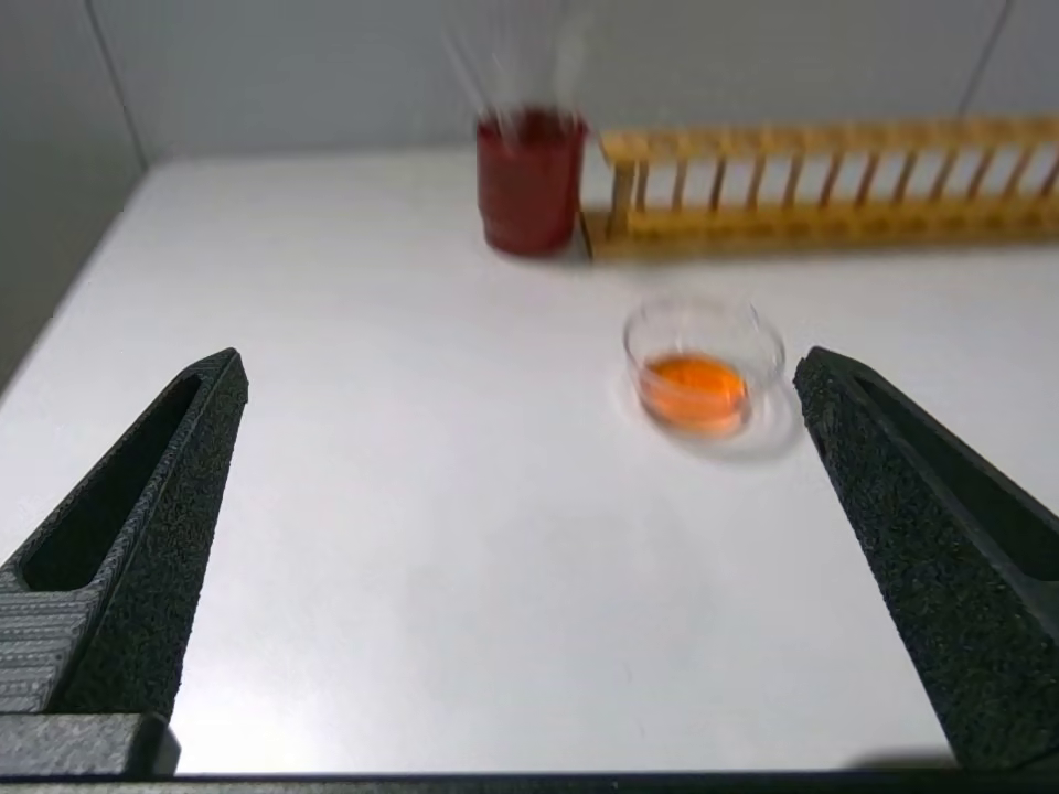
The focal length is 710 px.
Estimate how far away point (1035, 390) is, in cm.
41.4
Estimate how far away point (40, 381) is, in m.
0.461
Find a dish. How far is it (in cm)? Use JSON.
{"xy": [704, 365], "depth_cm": 43.6}
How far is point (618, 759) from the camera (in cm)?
27.4
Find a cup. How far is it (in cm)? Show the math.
Position in the image: (528, 178)
Edges: (532, 106), (532, 256)
Span in pixels = 256 - 106 = 150 px
Physical span ≈ 11.2 cm
Depth = focal length * physical span / span in pixels = 710 * 11.2 / 150 = 53.0 cm
